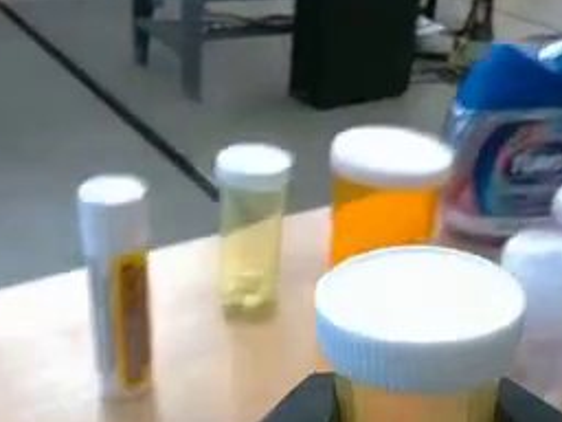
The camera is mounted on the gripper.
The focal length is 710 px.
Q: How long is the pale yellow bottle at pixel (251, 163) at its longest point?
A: Somewhere around 6.8 centimetres.
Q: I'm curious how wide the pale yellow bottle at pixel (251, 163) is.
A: Roughly 2.3 centimetres.
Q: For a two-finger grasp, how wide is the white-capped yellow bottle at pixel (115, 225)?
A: Close to 1.7 centimetres.
